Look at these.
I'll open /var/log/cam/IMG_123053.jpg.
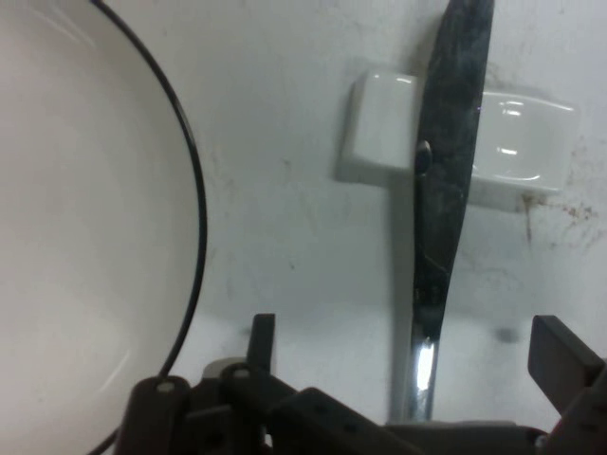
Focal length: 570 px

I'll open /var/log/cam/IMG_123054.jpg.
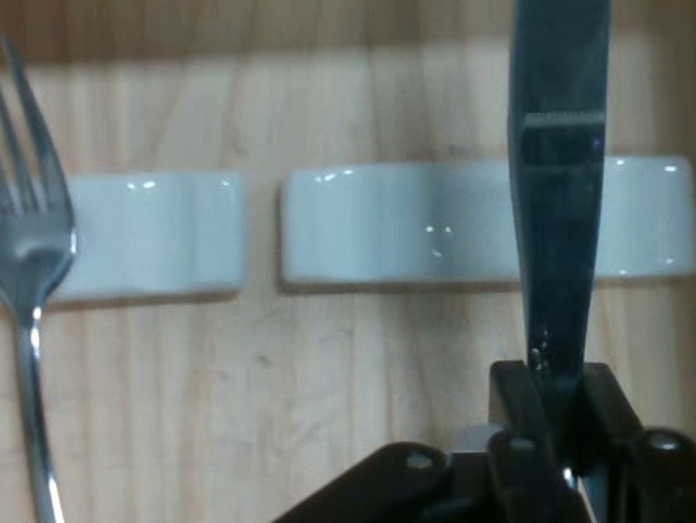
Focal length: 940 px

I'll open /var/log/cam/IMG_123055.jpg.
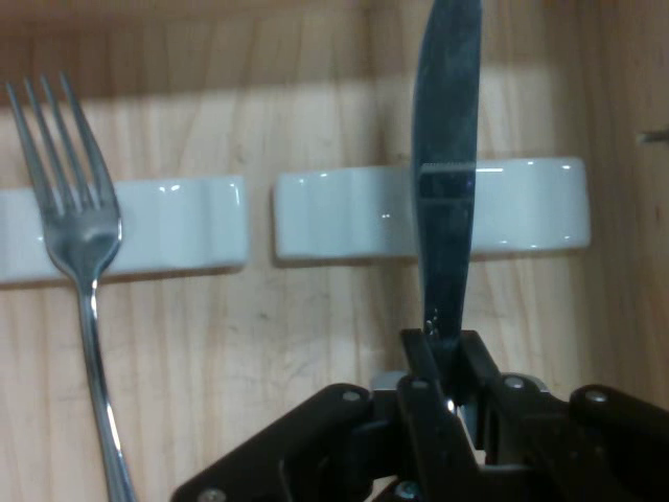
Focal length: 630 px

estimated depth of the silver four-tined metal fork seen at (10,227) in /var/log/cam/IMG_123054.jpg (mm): 247
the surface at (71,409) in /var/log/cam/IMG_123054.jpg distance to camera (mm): 254
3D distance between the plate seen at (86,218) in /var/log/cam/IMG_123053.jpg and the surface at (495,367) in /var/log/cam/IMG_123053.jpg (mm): 162
